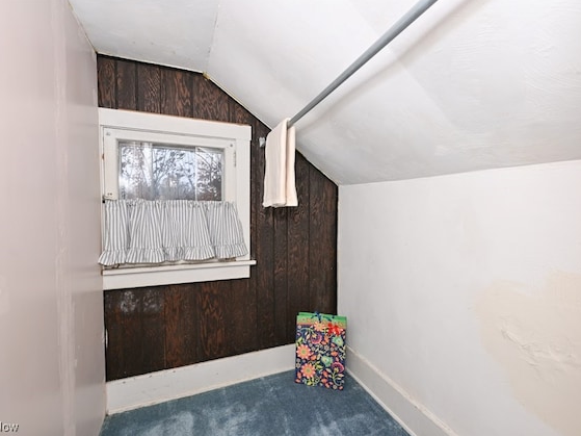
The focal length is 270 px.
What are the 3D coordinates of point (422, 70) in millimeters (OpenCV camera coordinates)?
(434, -484, 880)

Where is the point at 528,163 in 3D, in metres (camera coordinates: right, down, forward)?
(0.83, -0.19, 0.94)

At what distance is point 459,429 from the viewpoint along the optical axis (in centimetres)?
119

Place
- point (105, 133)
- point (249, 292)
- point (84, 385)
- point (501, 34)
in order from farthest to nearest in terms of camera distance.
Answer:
point (249, 292)
point (105, 133)
point (84, 385)
point (501, 34)

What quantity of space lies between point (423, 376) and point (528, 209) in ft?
3.13

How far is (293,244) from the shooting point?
2.02 m

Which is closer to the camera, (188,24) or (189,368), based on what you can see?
(188,24)

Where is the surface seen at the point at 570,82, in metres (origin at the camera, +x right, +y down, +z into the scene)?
(0.71, -0.34, 0.68)

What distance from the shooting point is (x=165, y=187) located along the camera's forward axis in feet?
5.60

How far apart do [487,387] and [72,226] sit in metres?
1.80

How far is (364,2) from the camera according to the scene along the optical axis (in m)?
0.80

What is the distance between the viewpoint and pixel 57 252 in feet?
3.18

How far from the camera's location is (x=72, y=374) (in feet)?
3.53

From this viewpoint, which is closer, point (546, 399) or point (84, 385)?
point (546, 399)

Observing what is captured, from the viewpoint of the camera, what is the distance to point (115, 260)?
149 cm

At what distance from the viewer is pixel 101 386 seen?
147 centimetres

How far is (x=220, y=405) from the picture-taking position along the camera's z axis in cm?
164

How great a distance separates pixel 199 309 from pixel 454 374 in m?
1.47

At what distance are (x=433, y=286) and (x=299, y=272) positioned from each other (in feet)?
3.20

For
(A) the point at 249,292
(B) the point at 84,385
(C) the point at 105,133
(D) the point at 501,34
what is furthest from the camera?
(A) the point at 249,292

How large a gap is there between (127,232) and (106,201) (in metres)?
0.21

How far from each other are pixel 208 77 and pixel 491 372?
83.9 inches

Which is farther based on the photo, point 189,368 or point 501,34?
point 189,368
